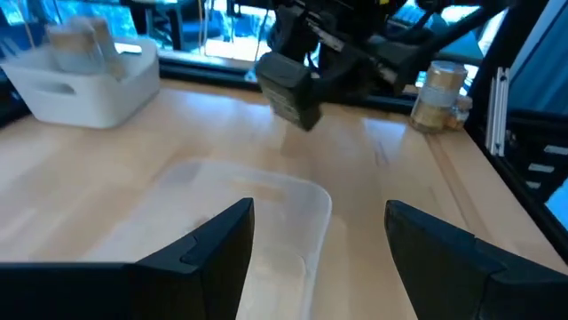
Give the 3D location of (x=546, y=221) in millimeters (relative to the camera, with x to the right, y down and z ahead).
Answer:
(314, 71, 343)

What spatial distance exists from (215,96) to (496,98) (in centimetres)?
49.8

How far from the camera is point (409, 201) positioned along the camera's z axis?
1.167 ft

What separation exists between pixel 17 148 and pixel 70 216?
0.162 meters

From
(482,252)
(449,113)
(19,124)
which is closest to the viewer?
(482,252)

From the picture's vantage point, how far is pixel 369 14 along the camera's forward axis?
0.283 metres

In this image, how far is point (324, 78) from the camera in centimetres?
27.8

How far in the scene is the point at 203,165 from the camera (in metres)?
0.373

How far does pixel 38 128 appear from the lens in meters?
0.404

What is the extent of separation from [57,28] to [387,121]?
538 mm

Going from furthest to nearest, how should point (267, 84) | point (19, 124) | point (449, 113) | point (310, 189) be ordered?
point (449, 113)
point (19, 124)
point (310, 189)
point (267, 84)

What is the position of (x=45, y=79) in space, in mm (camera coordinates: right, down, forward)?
(-314, -109, 371)

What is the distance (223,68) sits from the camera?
2.026 feet

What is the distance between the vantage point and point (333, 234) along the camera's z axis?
0.303 meters

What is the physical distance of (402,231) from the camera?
91mm

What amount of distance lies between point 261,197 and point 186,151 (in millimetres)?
135

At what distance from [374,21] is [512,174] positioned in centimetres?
32.5

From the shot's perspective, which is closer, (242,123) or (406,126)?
(242,123)

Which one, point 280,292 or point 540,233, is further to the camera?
point 540,233

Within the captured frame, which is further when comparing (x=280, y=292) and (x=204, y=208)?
(x=204, y=208)

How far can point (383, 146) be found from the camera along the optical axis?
1.495 ft

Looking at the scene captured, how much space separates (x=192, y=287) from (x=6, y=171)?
0.412 m

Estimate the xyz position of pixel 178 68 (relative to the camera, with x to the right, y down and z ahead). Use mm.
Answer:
(-223, -195, 593)
